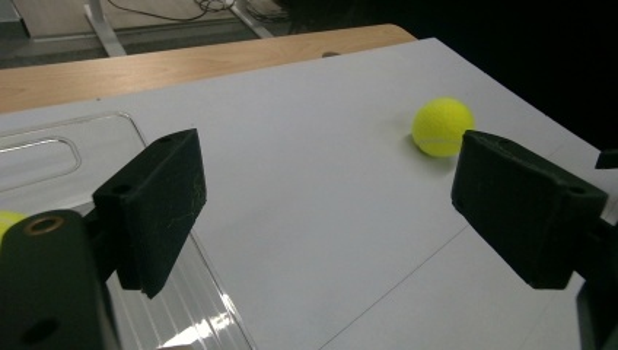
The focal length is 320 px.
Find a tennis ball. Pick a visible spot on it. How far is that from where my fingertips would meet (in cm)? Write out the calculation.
Where the fingertips would meet: at (322, 161), depth ≈ 10.8 cm
Tennis ball: at (443, 118), depth ≈ 33.7 cm
Ahead = object depth - fingertip depth = 33.7 - 10.8 = 22.9 cm
Right of the fingertips ≈ 13.9 cm
Down from the fingertips ≈ -5.6 cm
Distance = sqrt(ahead^2 + right^2 + down^2) = sqrt(22.9^2 + 13.9^2 + (-5.6)^2) = 27.4 cm
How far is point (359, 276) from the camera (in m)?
0.25
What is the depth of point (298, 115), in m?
0.36
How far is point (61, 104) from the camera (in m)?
0.29
